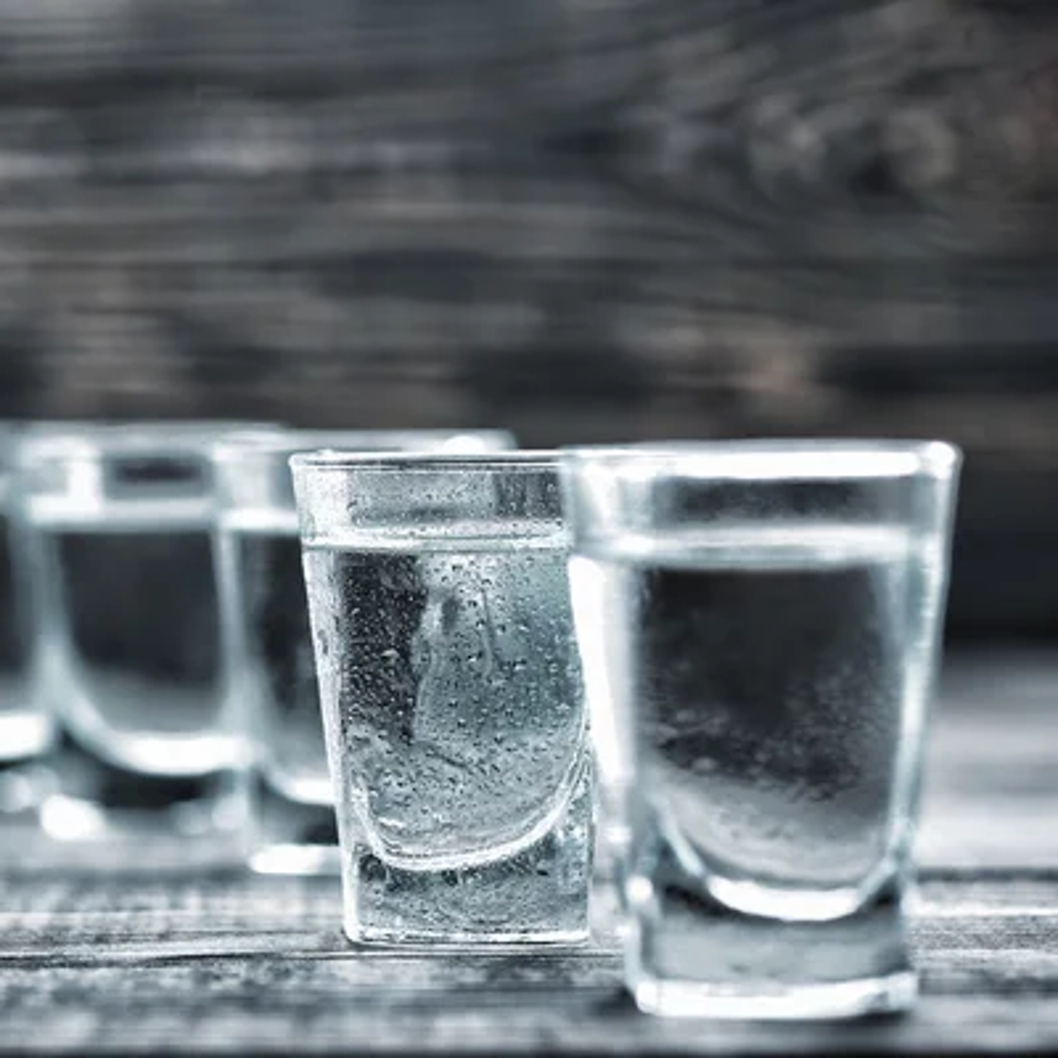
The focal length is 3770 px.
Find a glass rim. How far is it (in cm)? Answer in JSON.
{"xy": [773, 458], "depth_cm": 45.9}
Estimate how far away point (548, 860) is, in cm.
51.5
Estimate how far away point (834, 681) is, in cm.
45.9
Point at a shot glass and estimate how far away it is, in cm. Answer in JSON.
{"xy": [760, 707], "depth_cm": 45.8}
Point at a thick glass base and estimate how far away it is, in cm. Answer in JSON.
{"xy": [763, 948], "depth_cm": 46.5}
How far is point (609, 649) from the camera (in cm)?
47.0
